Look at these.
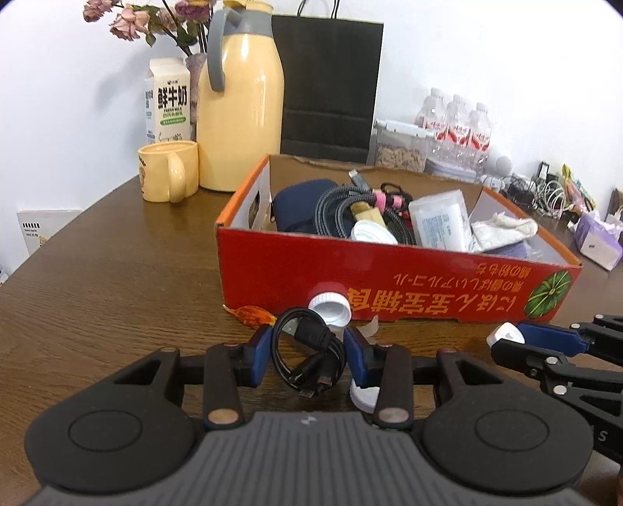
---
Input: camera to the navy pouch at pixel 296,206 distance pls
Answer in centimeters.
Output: Around 26 cm
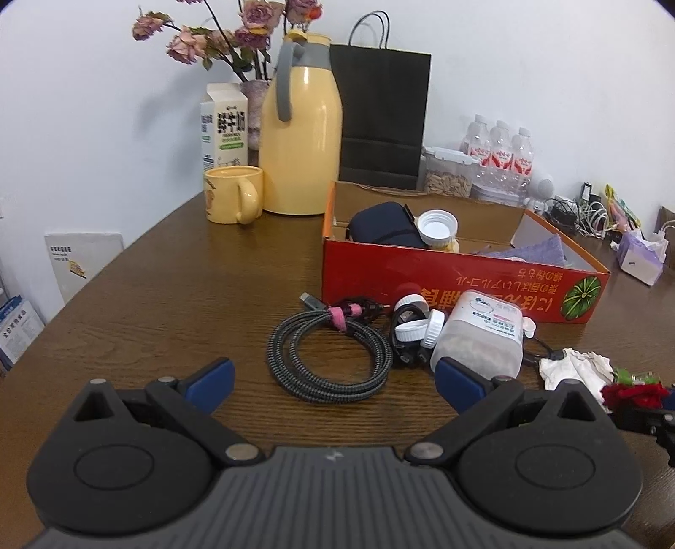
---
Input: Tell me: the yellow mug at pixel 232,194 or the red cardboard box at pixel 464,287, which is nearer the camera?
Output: The red cardboard box
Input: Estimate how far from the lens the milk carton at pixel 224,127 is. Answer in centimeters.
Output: Around 50 cm
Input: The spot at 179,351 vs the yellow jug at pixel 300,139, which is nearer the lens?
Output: The spot at 179,351
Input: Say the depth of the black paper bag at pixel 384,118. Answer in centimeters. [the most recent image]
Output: Around 56 cm
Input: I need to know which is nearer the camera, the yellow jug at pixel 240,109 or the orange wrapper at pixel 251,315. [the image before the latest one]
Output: The orange wrapper
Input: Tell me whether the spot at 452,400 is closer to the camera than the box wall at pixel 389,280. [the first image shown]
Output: Yep
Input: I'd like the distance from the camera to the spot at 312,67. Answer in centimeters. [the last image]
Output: Around 41 cm
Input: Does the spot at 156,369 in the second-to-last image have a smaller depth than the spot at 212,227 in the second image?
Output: Yep
